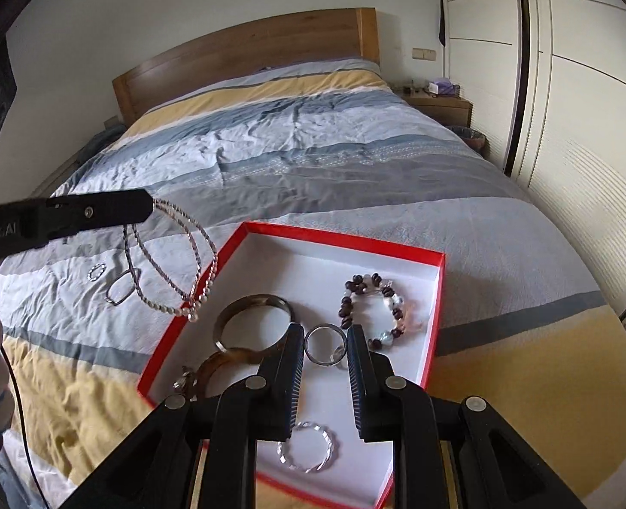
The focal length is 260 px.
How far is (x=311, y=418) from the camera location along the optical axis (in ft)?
0.557

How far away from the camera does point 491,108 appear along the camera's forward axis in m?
1.018

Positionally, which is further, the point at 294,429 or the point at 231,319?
the point at 231,319

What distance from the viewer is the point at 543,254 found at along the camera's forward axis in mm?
232

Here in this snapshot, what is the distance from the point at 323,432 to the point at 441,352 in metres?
0.110

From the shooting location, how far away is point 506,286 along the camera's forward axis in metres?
0.212

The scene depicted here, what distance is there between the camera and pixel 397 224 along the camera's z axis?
0.975ft

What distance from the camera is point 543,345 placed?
0.158 metres

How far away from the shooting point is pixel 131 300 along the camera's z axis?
27.6 centimetres

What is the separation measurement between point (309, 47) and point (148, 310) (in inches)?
66.07

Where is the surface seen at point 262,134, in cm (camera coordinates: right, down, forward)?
(-13.6, -32.3, 65.2)

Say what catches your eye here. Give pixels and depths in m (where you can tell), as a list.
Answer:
- wooden headboard [242, 53]: 1.269 m
- bead bracelet [373, 307]
- dark bangle [251, 305]
- twisted silver ring [309, 446]
- red box [341, 239]: 0.242 m
- nightstand [438, 105]: 1.225 m

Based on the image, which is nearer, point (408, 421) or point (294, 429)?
point (408, 421)

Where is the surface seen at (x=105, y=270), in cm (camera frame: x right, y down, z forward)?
(-34.0, 2.2, 33.4)

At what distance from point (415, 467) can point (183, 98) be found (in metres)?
1.660

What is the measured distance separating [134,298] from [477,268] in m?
0.400

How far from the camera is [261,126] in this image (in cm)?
70.7

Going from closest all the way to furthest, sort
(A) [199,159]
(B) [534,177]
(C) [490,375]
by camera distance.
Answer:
1. (C) [490,375]
2. (A) [199,159]
3. (B) [534,177]
